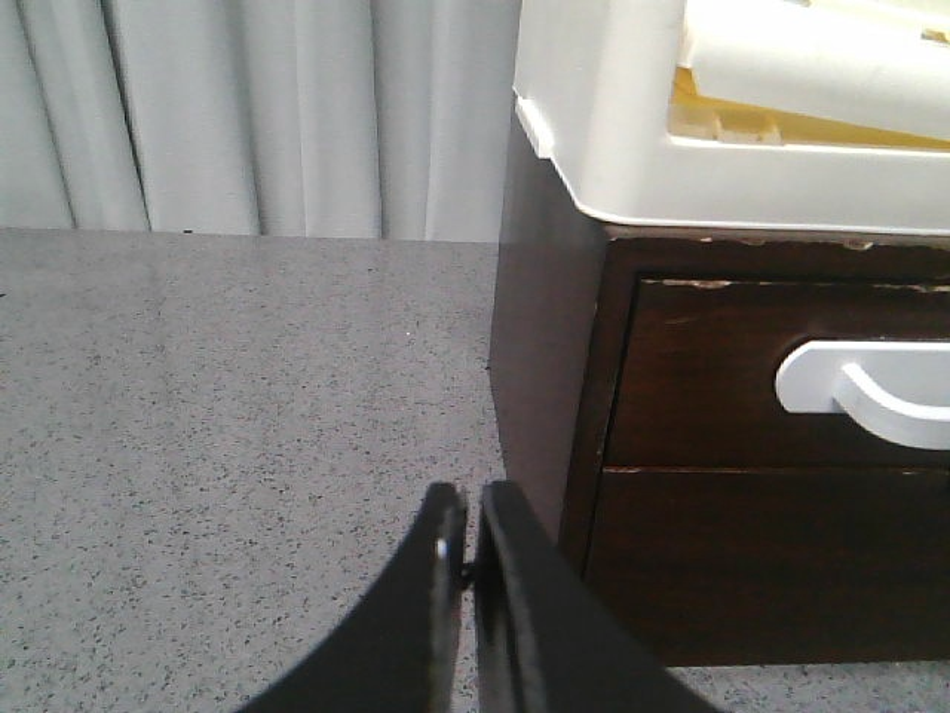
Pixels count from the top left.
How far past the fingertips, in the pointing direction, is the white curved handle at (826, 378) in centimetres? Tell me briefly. 14.3 cm more.
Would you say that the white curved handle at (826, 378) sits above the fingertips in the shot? Yes.
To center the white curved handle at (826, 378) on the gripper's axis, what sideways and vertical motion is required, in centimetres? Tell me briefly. It's 12.8 cm right and 3.8 cm down.
